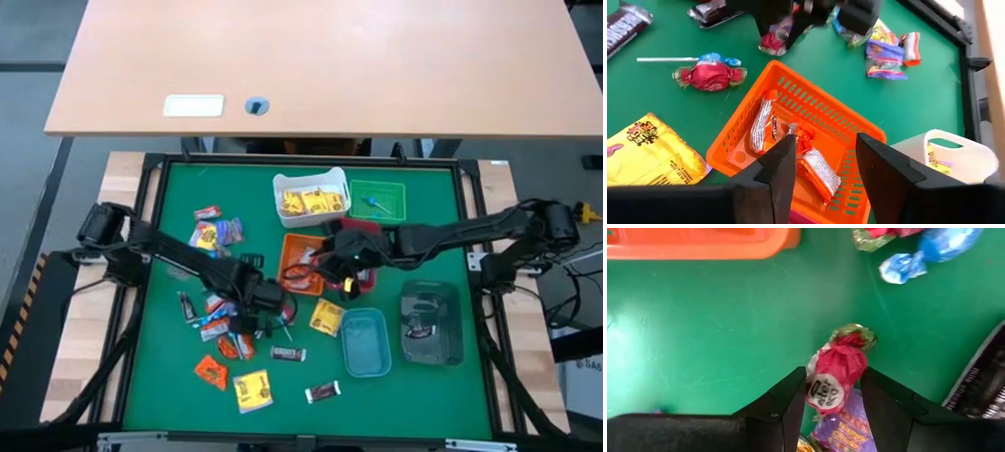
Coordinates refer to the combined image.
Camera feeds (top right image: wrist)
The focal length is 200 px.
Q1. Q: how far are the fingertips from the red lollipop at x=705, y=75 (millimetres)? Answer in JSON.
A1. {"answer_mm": 151}

